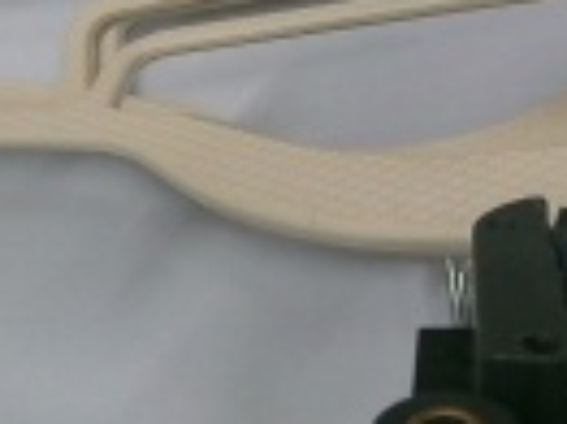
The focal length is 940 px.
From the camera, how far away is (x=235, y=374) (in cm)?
18.8

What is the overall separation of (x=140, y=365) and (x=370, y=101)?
0.236ft

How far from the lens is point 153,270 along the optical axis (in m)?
0.202

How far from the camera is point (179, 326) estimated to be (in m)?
0.195

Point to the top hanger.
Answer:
(261,170)

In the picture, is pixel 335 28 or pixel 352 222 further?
pixel 335 28

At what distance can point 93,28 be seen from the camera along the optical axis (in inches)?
8.96

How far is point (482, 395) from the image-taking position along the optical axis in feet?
0.254

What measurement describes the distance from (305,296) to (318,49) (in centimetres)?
5.8

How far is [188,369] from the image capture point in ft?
0.627

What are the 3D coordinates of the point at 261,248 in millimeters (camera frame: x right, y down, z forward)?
(-4, 8, 197)

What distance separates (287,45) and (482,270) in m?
0.132

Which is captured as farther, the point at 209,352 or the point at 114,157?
the point at 114,157

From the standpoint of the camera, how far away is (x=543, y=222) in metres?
0.101

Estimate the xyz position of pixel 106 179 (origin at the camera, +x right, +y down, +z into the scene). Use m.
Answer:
(-0.037, -0.007, 0.215)

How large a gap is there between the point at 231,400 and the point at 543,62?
0.094m

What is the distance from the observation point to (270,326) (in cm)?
18.9

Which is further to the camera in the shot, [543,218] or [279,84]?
[279,84]
